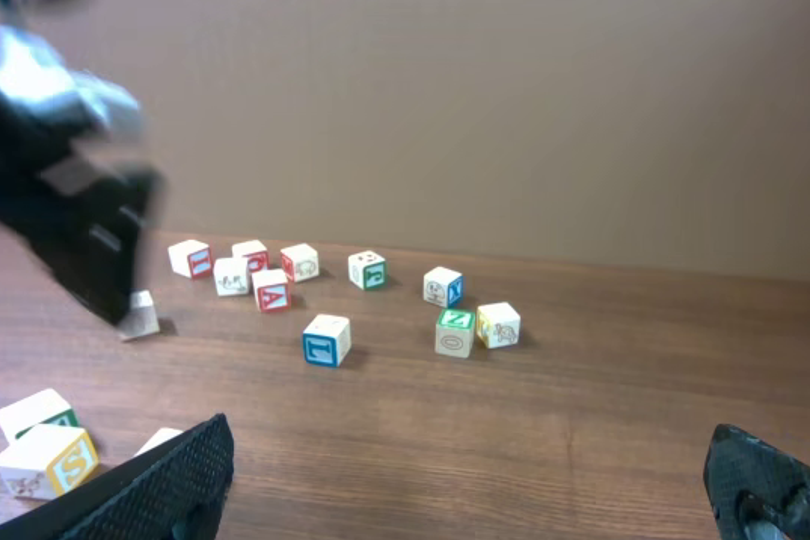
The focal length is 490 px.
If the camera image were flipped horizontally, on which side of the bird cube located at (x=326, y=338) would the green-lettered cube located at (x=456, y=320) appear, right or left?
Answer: Left.
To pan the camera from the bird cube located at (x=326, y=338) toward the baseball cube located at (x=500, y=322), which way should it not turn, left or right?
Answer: Left.
